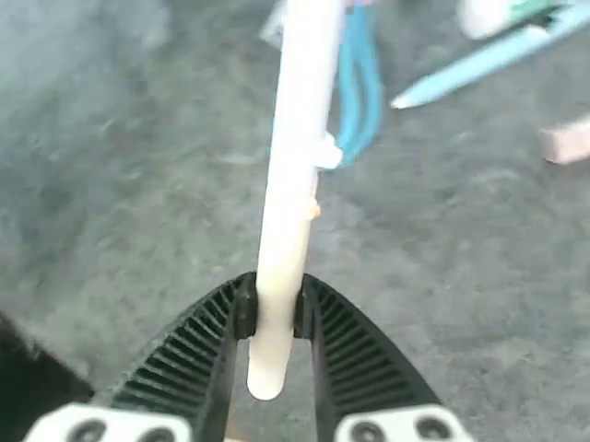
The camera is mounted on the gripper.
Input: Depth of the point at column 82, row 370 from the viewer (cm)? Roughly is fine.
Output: 25cm
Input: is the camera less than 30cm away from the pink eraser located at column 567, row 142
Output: yes
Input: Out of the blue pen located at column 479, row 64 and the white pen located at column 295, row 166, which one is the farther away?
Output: the blue pen
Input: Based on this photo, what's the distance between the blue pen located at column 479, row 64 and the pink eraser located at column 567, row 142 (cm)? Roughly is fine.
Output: 6cm
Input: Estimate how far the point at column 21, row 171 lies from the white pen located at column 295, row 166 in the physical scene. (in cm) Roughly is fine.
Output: 18cm
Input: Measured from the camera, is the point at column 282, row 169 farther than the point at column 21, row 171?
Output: no
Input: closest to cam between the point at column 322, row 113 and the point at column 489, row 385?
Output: the point at column 322, row 113
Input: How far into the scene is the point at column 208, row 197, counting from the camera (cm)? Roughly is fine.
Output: 22cm
